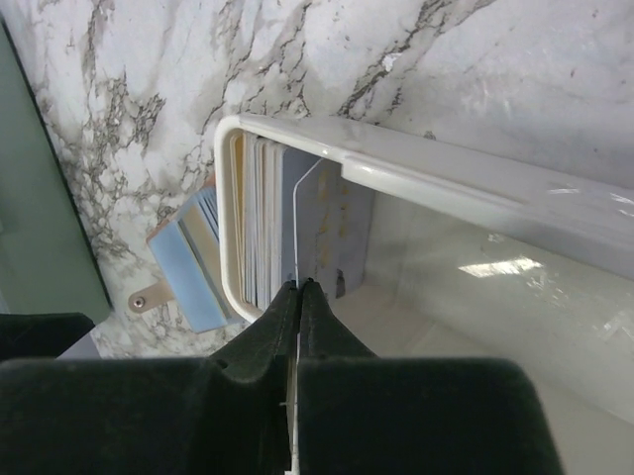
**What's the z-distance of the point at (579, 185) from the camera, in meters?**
About 0.125 m

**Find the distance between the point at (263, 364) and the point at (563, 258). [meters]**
About 0.125 m

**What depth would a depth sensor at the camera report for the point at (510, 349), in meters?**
About 0.172 m

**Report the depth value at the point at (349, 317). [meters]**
About 0.190 m

